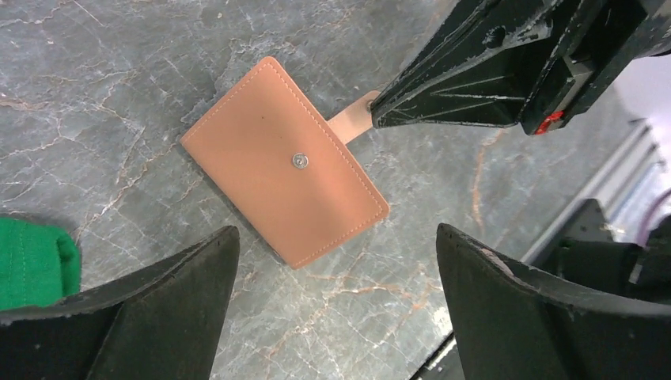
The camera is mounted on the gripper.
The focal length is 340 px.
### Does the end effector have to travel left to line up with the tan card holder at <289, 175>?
Yes

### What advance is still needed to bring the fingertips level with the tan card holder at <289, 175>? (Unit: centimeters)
4.7 centimeters

